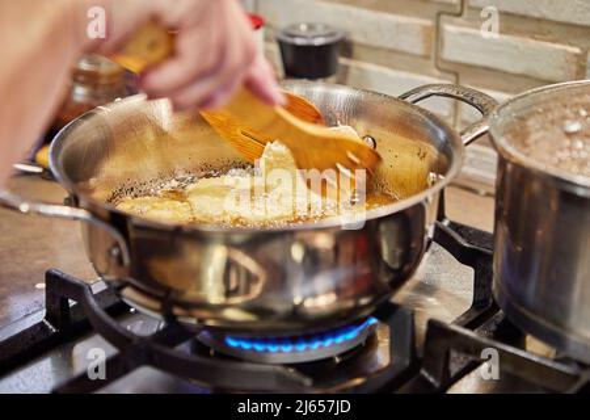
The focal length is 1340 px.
> For this image, determine the depth of the dark glass jar @ [310, 50].
Around 117.2 centimetres.
> farther from camera: the jar lid @ [310, 34] than the gas stove burner @ [290, 344]?
Yes.
> Say the depth of the point at [252, 211].
Around 94.8 centimetres.
> Give the depth of the point at [555, 9] relative to the camera.
Around 106.1 centimetres.
> Which one is closer up, the point at [184, 150] or the pan rim @ [290, 226]?
The pan rim @ [290, 226].
